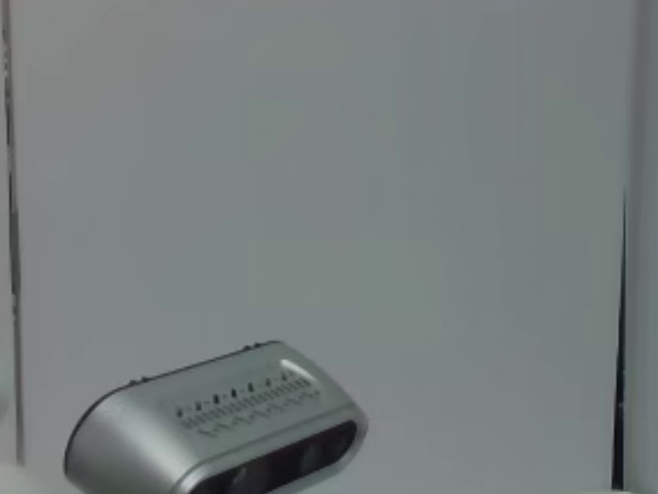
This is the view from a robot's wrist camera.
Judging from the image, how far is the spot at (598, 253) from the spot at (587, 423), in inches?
~4.7in
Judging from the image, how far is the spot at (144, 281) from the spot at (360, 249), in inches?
~5.4in
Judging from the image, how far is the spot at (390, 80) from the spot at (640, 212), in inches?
~7.9in
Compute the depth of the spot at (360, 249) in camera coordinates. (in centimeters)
~88.4cm
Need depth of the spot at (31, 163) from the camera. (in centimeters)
~81.1cm
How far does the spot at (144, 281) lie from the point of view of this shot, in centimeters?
~84.2cm
